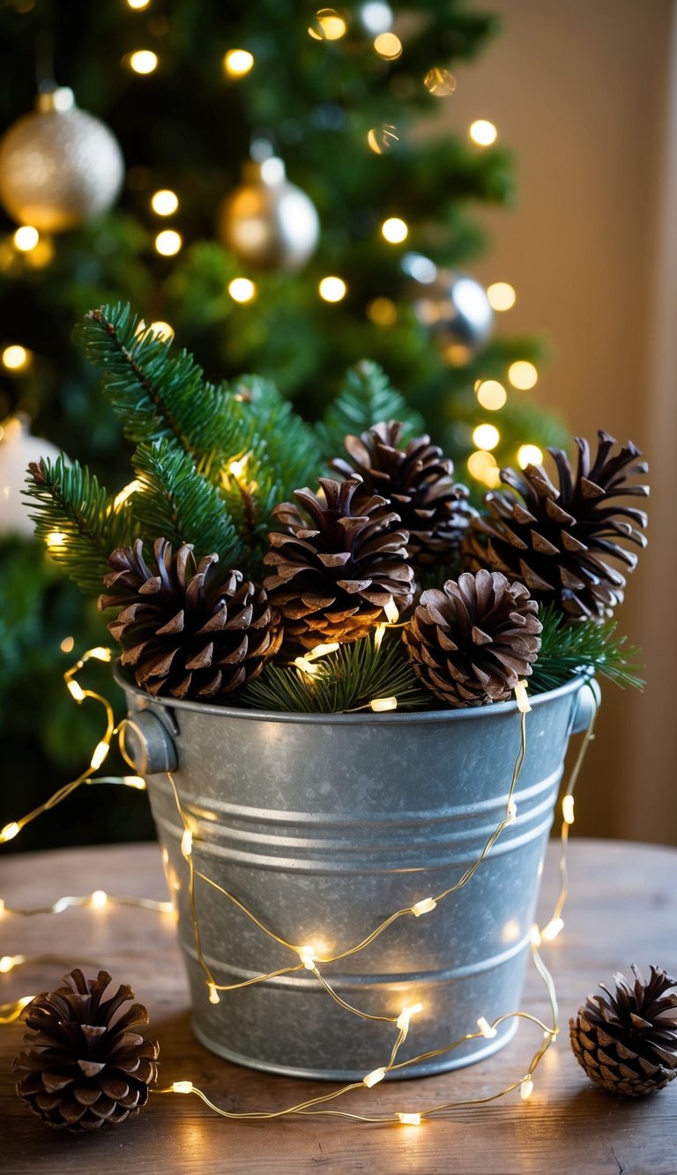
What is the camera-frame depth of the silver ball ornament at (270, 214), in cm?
131.5
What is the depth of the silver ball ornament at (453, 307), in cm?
144.0
